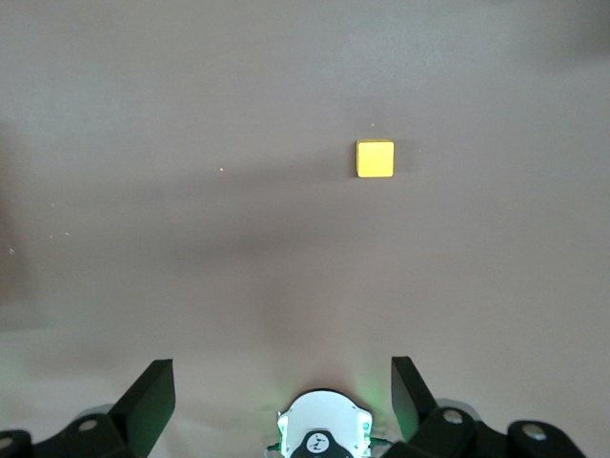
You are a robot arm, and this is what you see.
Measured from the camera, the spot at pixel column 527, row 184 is 56.0 centimetres away.
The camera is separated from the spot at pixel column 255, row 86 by 54.5 centimetres.
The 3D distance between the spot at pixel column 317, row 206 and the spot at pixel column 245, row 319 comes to 25.5 centimetres.
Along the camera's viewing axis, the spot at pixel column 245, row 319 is 68.1 centimetres out.
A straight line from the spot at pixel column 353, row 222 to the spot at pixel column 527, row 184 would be 27.2 centimetres long.
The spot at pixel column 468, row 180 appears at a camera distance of 56.5 centimetres.
